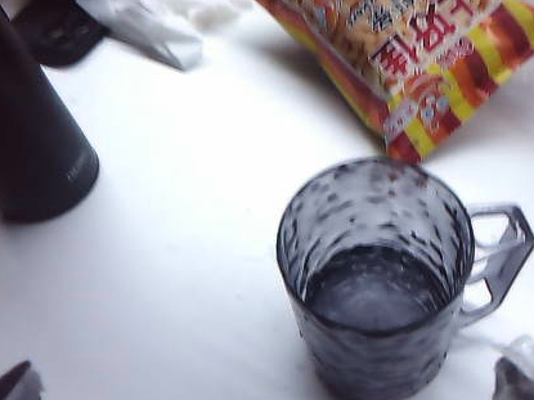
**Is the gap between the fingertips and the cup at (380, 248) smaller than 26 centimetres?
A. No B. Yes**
B

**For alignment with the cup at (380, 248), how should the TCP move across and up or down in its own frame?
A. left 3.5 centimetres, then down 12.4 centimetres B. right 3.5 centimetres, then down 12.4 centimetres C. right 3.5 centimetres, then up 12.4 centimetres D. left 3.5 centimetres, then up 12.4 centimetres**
B

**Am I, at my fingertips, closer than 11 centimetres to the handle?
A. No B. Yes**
A

